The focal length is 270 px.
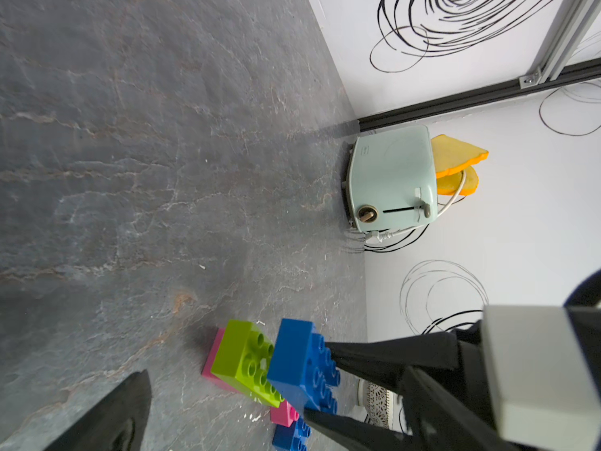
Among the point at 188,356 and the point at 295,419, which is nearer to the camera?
the point at 188,356

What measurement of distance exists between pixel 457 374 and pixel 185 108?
0.219 m

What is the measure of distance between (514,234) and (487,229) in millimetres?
52

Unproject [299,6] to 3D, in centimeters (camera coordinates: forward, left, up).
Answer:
(40.4, 0.3, 30.1)

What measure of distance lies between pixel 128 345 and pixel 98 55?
0.446 ft

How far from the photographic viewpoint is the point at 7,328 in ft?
0.287

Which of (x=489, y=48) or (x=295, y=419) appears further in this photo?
(x=489, y=48)

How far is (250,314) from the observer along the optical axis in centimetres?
23.0

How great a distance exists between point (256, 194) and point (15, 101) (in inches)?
6.85

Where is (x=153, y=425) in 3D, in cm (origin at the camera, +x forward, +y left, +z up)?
(13.9, 8.0, -10.2)

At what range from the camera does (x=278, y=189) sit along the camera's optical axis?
0.297 metres

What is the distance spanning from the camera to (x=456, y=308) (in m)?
0.698

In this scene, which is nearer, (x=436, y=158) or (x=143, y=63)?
(x=143, y=63)

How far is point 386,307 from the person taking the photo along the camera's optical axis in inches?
29.67

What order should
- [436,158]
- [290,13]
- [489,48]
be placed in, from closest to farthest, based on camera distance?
1. [290,13]
2. [436,158]
3. [489,48]

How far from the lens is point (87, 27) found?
0.398 ft

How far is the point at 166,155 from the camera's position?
0.160 m

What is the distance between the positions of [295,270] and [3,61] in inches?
10.93

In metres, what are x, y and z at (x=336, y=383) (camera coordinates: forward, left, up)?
(0.173, -0.022, -0.094)

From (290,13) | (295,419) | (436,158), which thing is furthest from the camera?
(436,158)

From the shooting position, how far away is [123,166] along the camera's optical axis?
13.3 centimetres

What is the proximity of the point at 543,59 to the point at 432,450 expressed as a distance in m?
0.839

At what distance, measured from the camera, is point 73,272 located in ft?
0.355
